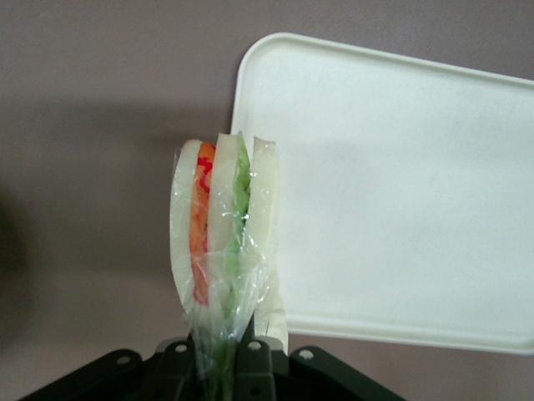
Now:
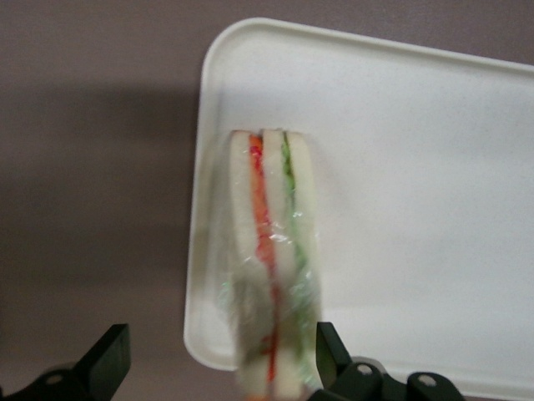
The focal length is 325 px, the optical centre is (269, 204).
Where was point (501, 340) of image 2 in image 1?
[474, 301]
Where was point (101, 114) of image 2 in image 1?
[147, 110]
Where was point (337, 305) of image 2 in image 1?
[339, 273]
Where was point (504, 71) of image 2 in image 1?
[469, 77]
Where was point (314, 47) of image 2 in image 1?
[322, 57]
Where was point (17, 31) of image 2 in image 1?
[85, 42]
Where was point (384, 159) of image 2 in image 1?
[377, 148]
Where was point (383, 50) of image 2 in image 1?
[376, 60]
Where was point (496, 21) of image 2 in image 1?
[461, 39]
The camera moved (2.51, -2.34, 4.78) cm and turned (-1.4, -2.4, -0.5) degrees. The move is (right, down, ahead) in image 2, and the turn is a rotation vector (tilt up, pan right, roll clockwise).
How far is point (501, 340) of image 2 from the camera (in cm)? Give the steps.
Match in image 1: (474, 301)
Lens distortion: small
Without the rotation = (474, 301) rotated by (1.4, 2.4, 0.5) degrees = (491, 297)
Parallax in y = 297 - 340 = -43 px
Pixels from centre = 297 - 204 = 93 px
Depth = (focal length * move down - pixels from centre * move ahead) / parallax = (325 * (-2.34) - 93 * 4.78) / (-43) = (-760.5 - 444.54) / (-43) = -1205.04 / (-43) = 28.0 cm
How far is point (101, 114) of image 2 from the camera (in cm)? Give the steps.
Match in image 1: (147, 110)
Lens distortion: small
Without the rotation = (147, 110) rotated by (1.4, 2.4, 0.5) degrees = (162, 102)
Parallax in x = 162 - 101 = 61 px
Pixels from centre = 162 - 269 = -107 px
Depth = (focal length * move right - pixels from centre * move ahead) / parallax = (325 * 2.51 - (-107) * 4.78) / 61 = (815.75 - (-511.46)) / 61 = 1327.21 / 61 = 21.8 cm
